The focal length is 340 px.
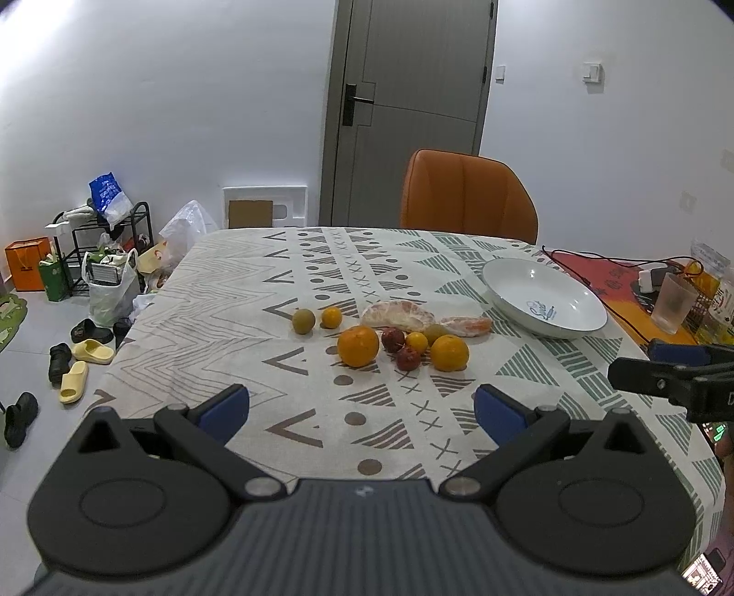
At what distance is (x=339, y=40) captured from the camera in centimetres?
133.3

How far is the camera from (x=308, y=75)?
141.6 cm

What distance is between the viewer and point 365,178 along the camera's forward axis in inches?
69.41

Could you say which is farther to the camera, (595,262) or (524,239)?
(524,239)

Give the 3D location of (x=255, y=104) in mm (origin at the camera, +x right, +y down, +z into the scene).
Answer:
(-547, -1022, 1448)

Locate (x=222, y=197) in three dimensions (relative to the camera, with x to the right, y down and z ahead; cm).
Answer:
(-76.0, -58.6, 166.2)

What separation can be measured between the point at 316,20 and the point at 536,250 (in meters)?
1.563

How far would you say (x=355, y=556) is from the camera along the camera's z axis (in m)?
0.042

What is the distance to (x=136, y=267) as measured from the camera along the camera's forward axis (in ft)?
4.692

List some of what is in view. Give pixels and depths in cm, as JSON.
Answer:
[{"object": "small greenish-brown fruit", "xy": [303, 321], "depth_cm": 36.2}, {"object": "peeled orange segment", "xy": [466, 325], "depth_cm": 38.4}, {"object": "small orange-yellow fruit", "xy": [330, 317], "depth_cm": 37.7}, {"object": "orange chair", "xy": [466, 196], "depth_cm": 95.2}, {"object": "large orange", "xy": [358, 345], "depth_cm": 32.0}]

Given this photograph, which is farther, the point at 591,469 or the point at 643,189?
the point at 643,189

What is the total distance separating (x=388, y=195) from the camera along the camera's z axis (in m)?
1.832

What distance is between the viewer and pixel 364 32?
4.351 feet

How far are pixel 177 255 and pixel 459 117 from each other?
1697 mm

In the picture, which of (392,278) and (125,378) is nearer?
(125,378)

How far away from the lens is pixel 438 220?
904 millimetres

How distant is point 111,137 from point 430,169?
67.87 inches

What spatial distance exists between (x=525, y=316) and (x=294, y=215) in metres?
1.593
